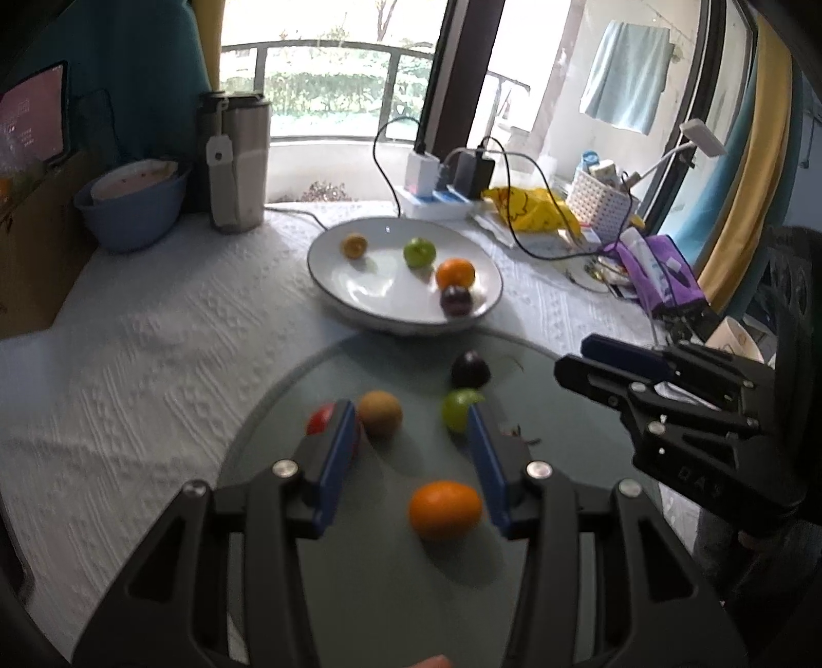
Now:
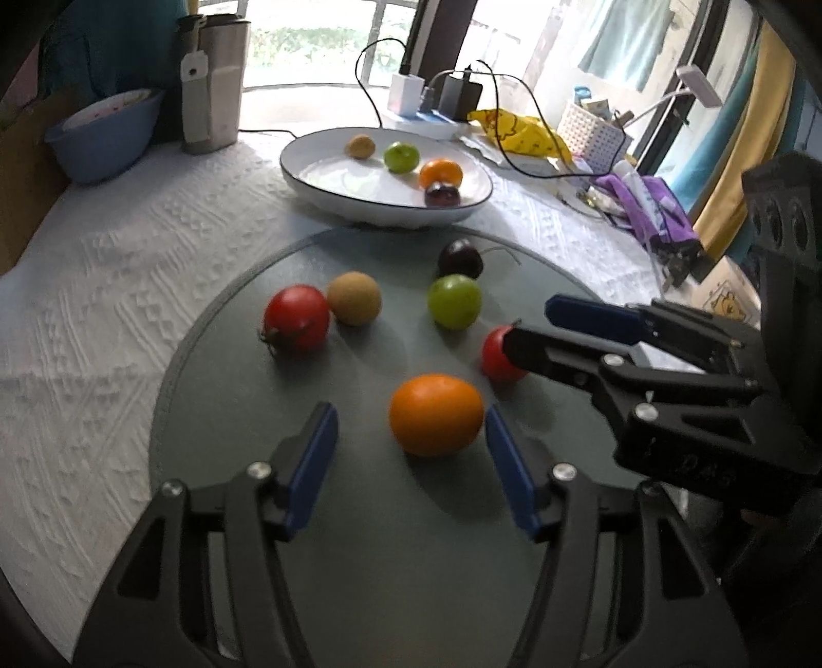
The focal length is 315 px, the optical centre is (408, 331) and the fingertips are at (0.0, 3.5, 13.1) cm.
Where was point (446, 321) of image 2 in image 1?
[457, 429]
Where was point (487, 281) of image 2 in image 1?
[494, 388]
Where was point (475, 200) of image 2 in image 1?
[486, 305]
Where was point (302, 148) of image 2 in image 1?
[328, 247]
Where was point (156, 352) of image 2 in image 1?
[210, 448]
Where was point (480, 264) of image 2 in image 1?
[487, 374]
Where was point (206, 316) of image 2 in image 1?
[253, 419]
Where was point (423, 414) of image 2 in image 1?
[436, 507]
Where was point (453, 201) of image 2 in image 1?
[466, 308]
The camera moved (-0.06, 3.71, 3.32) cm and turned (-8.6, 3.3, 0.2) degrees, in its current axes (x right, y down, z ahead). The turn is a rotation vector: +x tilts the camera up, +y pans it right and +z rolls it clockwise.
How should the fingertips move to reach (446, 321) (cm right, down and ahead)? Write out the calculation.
In image 1: (457, 429)
Lens distortion: too large to triangulate
Depth by eye ~ 16.0 cm
Right of the camera = (x - centre x) * depth / focal length = (446 - 408) * 16.0 / 315 = 1.9 cm
Down from the camera = (y - centre y) * depth / focal length = (321 - 331) * 16.0 / 315 = -0.5 cm
From the fingertips = (right, down, depth) - fingertips = (1.9, -0.5, 16.0) - (0.0, 3.5, 13.1) = (1.9, -4.0, 2.9) cm
Would the fingertips close on that exact spot? no
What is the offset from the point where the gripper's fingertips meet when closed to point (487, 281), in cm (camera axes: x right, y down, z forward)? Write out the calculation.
In image 1: (494, 388)
Lens distortion: small
Without the rotation = (494, 388) rotated by (8.6, -3.3, -0.2) degrees = (474, 339)
Disparity in y = 339 - 281 = 58 px
Pixels from centre = 339 - 331 = 8 px
Depth = (focal length * move down - pixels from centre * move ahead) / disparity = (315 * 3.71 - 8 * 3.32) / 58 = (1168.65 - 26.56) / 58 = 1142.09 / 58 = 19.7 cm
Right of the camera ~ 5.1 cm
Down from the camera ~ -3.2 cm
From the fingertips = (right, down, depth) - fingertips = (5.1, -3.2, 19.7) - (0.0, 3.5, 13.1) = (5.1, -6.7, 6.6) cm
Would the fingertips close on that exact spot? no
